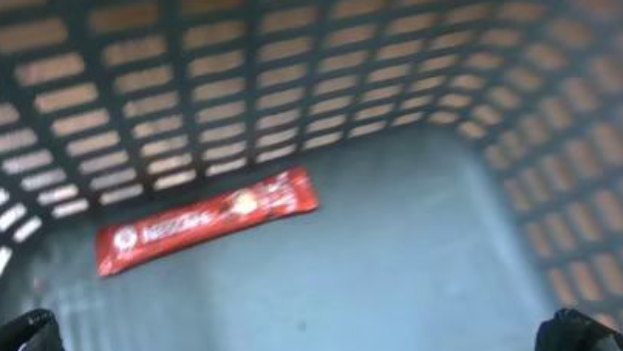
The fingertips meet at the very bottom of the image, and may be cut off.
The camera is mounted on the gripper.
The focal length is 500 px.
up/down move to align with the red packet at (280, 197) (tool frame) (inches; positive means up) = -4.4
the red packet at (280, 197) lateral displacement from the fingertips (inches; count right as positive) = -0.8
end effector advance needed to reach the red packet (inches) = 9.5
